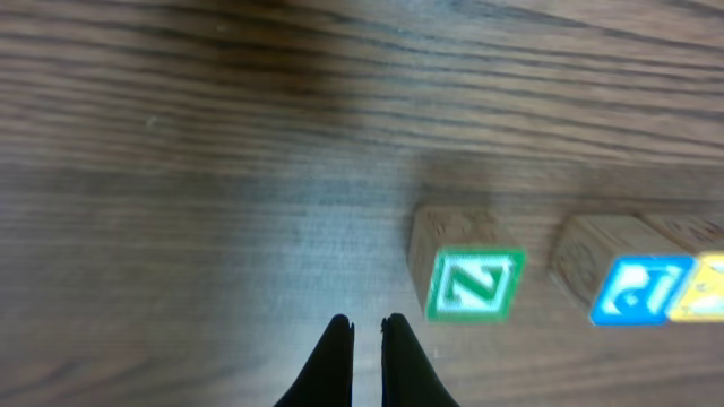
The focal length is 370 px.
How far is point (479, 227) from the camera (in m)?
0.133
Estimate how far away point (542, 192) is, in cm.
14.2
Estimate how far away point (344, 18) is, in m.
0.109
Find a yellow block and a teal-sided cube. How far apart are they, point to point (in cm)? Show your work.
Yellow block: at (699, 305), depth ~ 13.5 cm
Teal-sided cube: at (466, 254), depth ~ 11.7 cm
Difference in the image plane ~ 9.4 cm
Depth difference = 13.5 - 11.7 = 1.8 cm
Distance = sqrt(difference in the image plane**2 + depth difference**2) = sqrt(9.4**2 + 1.8**2) = 9.6 cm
